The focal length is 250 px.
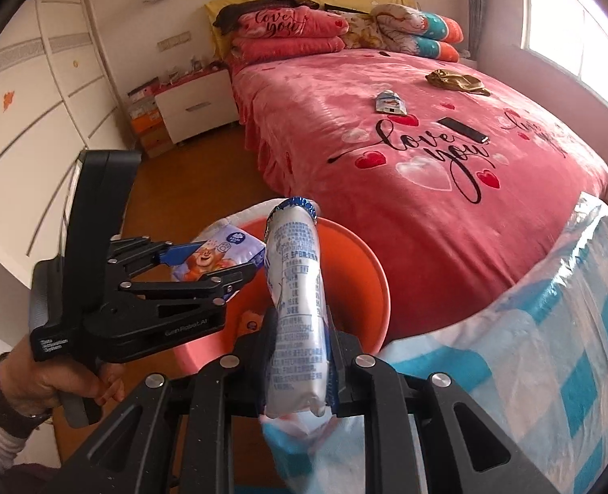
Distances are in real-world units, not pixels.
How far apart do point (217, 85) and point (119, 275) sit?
161.3 centimetres

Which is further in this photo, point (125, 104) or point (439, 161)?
point (125, 104)

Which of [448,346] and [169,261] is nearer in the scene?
[448,346]

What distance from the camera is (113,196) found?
82mm

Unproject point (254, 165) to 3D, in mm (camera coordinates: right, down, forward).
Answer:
(-257, -426, 1237)

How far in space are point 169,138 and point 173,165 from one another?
0.894 ft

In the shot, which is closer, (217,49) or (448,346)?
(448,346)

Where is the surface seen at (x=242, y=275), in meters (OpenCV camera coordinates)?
(-0.047, 0.022, 0.185)

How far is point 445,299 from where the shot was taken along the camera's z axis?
0.258 meters

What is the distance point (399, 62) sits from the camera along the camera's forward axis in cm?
99.3

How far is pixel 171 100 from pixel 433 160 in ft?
5.115

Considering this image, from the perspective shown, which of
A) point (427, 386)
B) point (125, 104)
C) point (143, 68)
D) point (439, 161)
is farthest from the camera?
point (125, 104)

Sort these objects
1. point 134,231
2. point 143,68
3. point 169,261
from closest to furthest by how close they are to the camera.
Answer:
point 169,261 → point 134,231 → point 143,68

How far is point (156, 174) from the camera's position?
4.416 ft

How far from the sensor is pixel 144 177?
4.450 ft

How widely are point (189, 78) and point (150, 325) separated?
1.718 m

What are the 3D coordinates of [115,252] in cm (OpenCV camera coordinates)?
(-14.7, 0.3, 15.2)

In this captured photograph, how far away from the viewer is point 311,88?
700 millimetres

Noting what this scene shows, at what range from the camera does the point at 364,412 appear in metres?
0.065

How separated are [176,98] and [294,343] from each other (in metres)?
1.698

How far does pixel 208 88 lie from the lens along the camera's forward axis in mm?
1264

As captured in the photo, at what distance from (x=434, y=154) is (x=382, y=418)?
1.568ft

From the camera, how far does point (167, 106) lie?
1227mm
